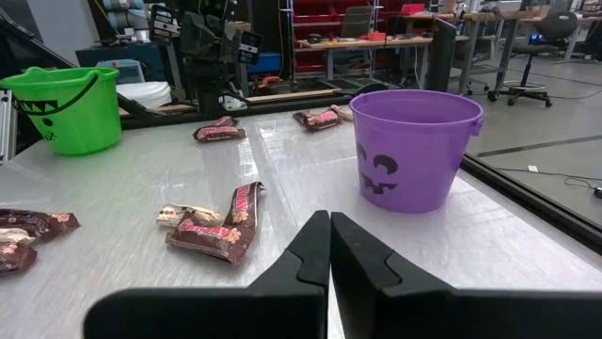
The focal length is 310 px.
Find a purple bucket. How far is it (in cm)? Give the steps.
Location: (417, 125)
Opposite edges: (357, 151), (464, 151)
Apparent span = 464 - 357 = 107 px
True span ≈ 11.2 cm
Depth = focal length * true span / apparent span = 310 * 11.2 / 107 = 32.4 cm
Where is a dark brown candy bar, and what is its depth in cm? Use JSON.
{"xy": [44, 225], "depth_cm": 33.4}
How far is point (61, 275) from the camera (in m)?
0.29
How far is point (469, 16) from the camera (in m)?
2.95
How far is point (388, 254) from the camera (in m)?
0.07
